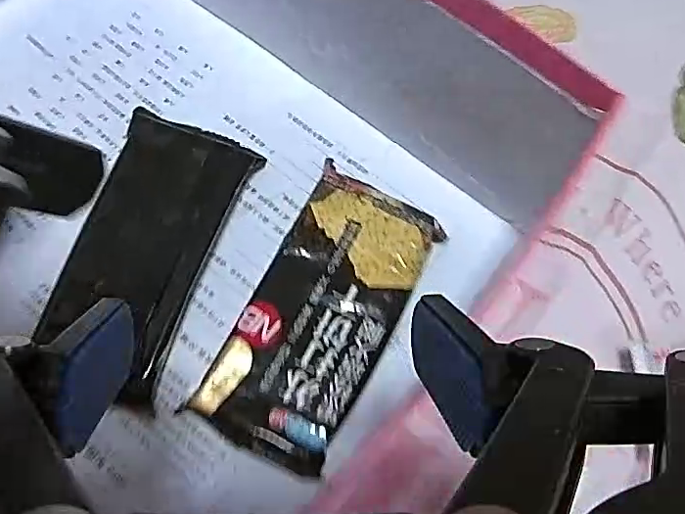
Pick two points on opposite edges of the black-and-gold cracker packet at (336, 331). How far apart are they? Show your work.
Actual size ~ 5.5 cm
Opposite edges: (256, 289), (381, 356)
Apparent size = sqrt((381 - 256)**2 + (356 - 289)**2) = 142 px
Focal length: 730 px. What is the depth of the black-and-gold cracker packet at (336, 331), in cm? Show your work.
Depth = focal length * actual size / apparent size = 730 * 5.5 / 142 = 28.3 cm
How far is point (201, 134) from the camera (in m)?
0.323
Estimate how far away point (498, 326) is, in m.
0.283
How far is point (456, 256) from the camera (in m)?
0.296
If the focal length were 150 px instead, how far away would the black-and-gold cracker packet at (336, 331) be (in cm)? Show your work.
Depth = focal length * actual size / apparent size = 150 * 5.5 / 142 = 5.8 cm
